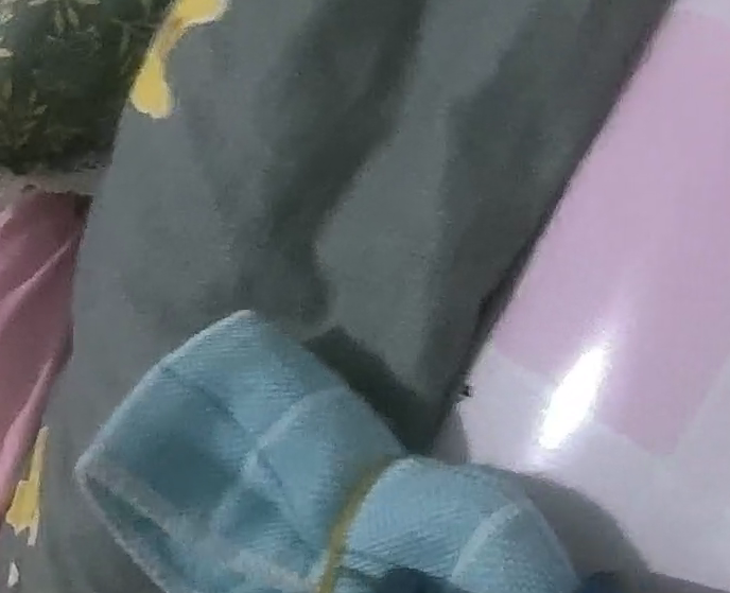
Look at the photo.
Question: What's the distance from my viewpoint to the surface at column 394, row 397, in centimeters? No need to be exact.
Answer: 19 cm.

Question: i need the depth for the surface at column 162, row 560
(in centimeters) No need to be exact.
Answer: 15 cm.

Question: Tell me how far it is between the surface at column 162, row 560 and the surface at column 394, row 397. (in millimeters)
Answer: 67 mm.

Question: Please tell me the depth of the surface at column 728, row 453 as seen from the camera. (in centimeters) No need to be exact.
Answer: 14 cm.

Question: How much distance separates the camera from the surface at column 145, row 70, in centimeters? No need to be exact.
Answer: 25 cm.

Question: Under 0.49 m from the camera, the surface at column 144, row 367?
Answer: Yep.

